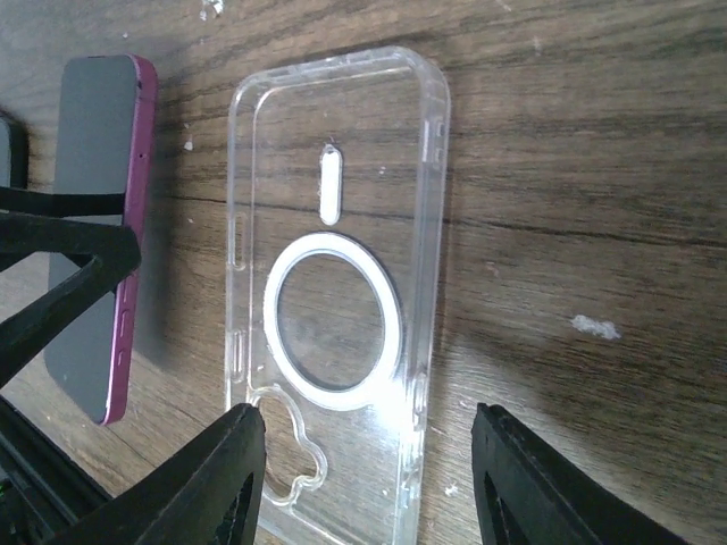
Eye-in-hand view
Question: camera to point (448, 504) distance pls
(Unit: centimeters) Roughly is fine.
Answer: 12

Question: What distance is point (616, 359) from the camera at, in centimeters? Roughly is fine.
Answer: 9

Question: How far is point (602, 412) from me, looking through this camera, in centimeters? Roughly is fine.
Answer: 10

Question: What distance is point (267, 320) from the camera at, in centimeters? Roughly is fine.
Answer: 16

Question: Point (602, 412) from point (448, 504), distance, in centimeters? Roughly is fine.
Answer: 5

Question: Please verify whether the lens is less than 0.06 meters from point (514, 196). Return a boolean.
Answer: false

